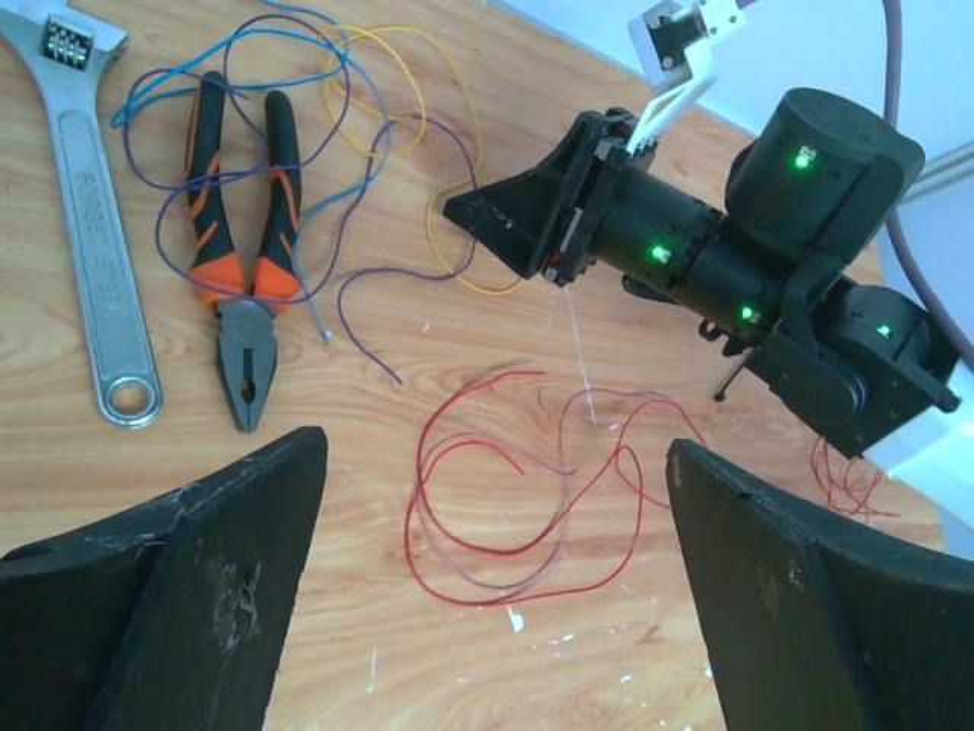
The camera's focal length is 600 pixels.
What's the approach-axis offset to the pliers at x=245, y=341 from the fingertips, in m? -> roughly 0.121 metres
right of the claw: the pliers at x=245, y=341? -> no
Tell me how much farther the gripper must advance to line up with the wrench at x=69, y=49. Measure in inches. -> roughly 8.8 inches
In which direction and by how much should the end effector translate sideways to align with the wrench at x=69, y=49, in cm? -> 21.7 centimetres to the left
